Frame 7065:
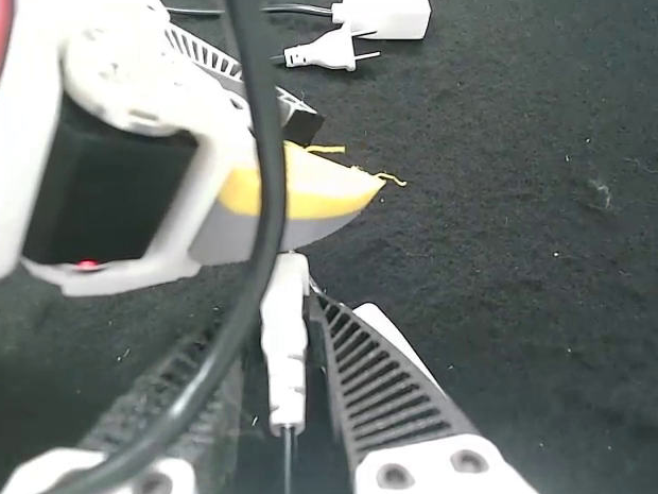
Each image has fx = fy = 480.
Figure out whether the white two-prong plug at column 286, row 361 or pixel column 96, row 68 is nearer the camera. pixel column 96, row 68
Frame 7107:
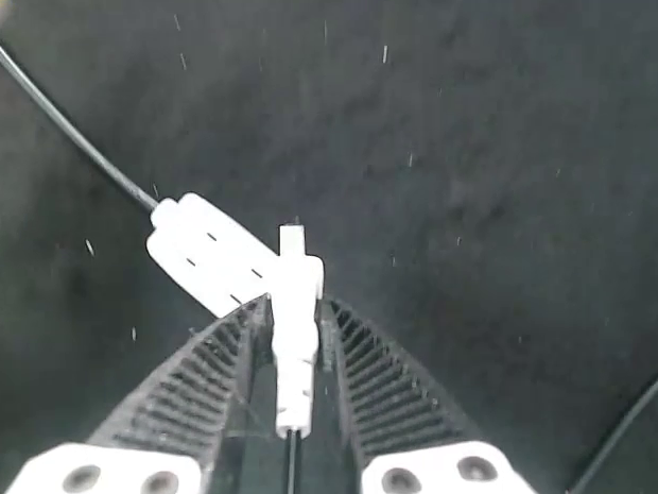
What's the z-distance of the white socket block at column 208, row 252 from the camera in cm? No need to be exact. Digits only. 18
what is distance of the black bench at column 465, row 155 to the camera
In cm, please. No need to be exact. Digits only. 19
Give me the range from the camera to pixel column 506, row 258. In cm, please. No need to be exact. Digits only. 19
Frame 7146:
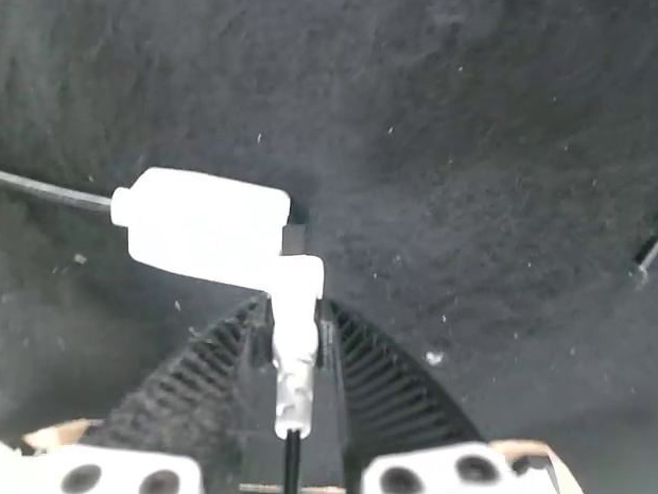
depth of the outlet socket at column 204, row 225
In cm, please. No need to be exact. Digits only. 15
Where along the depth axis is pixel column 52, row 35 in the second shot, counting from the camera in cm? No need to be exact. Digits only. 20
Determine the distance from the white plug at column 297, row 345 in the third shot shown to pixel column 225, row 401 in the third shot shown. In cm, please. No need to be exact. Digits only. 3
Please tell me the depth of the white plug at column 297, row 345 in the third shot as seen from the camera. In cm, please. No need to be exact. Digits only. 12
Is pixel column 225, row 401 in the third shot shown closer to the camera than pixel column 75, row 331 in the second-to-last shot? Yes.
